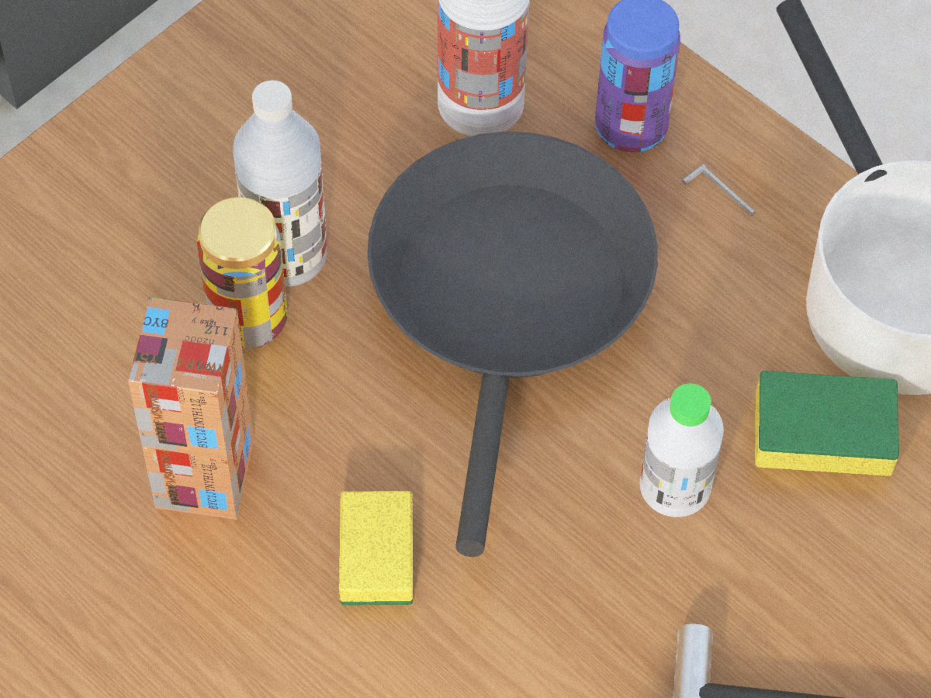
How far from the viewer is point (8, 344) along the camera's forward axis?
6.630 ft

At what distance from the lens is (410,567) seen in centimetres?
189.2

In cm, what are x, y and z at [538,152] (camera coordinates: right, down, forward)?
(6.2, -16.7, 208.5)

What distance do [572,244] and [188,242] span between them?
1.066 feet

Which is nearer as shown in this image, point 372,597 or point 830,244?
point 372,597

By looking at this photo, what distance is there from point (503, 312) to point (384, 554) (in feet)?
0.833

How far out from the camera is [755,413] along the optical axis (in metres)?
1.996

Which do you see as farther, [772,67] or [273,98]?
[772,67]

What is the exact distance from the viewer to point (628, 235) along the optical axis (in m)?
2.057

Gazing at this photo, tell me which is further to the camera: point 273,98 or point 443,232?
point 443,232

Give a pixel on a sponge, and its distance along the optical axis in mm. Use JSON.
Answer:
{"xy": [376, 547], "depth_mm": 1900}

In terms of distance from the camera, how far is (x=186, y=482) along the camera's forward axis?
189.6cm

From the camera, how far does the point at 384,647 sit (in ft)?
6.191

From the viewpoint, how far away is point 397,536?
190.5 centimetres

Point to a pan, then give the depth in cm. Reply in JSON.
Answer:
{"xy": [510, 271], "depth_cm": 205.8}

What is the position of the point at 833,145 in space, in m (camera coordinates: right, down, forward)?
(0.490, -0.271, 3.262)

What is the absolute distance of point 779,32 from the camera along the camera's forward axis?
3358 mm

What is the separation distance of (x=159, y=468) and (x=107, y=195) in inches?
12.52

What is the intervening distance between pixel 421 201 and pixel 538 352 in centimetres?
17.1
